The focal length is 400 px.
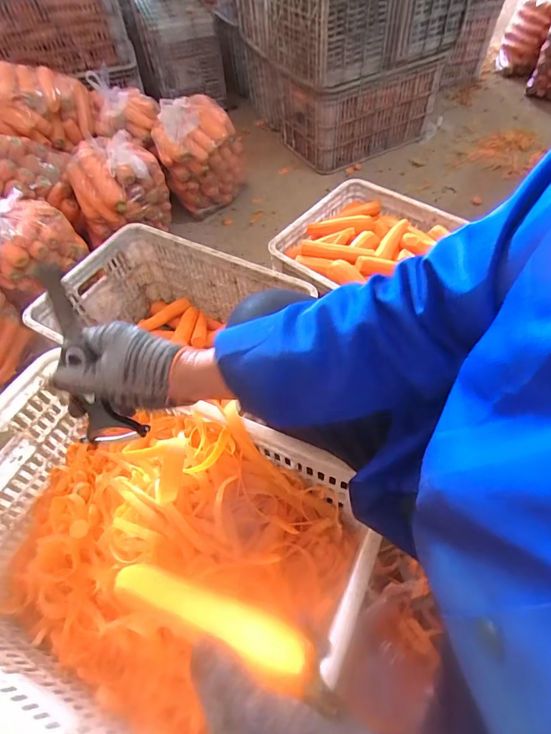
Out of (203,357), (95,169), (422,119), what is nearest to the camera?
(203,357)

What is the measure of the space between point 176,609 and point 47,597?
500mm

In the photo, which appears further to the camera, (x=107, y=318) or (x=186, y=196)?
(x=186, y=196)

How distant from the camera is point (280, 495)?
600 millimetres

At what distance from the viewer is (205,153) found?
1.238 meters

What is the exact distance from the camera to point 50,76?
1.287 metres

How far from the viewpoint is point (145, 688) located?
1.891 feet

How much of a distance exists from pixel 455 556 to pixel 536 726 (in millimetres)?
90

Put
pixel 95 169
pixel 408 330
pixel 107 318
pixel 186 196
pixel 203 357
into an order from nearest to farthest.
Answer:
1. pixel 408 330
2. pixel 203 357
3. pixel 107 318
4. pixel 95 169
5. pixel 186 196

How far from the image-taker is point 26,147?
116.5 cm

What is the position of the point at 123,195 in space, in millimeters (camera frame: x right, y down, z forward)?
(-442, -500, 1162)

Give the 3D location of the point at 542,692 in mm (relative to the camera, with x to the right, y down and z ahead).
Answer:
(136, 166, 203)

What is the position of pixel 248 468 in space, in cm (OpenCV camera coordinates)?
(-4.0, 15.1, 59.5)

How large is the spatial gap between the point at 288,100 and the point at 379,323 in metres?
1.646

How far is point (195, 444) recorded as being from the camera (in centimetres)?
60.5

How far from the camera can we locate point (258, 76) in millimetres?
1882

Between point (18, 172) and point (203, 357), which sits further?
point (18, 172)

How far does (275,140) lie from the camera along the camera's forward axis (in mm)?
1881

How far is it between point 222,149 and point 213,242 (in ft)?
0.954

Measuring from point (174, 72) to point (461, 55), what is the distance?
127.3 centimetres

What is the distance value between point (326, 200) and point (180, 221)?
0.669m

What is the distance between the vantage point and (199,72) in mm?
1847
